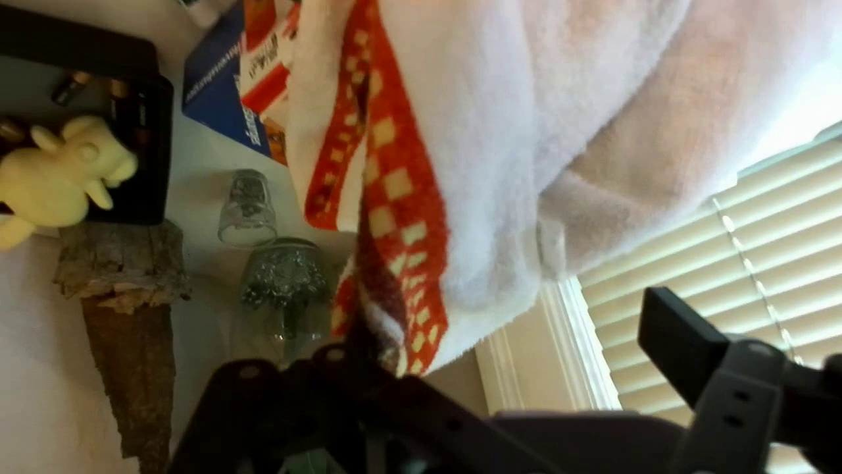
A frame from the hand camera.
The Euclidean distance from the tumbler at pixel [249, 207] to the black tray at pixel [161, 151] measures 9.8cm.
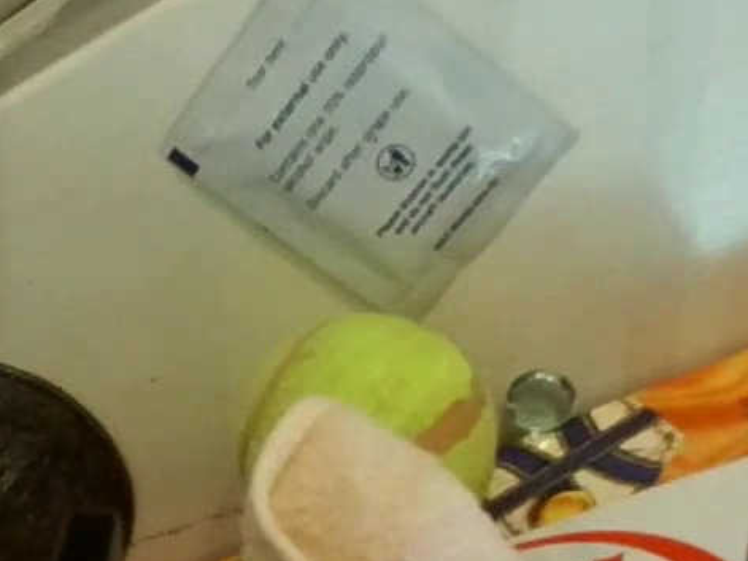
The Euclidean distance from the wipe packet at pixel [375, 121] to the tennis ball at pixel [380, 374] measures 6.4cm.
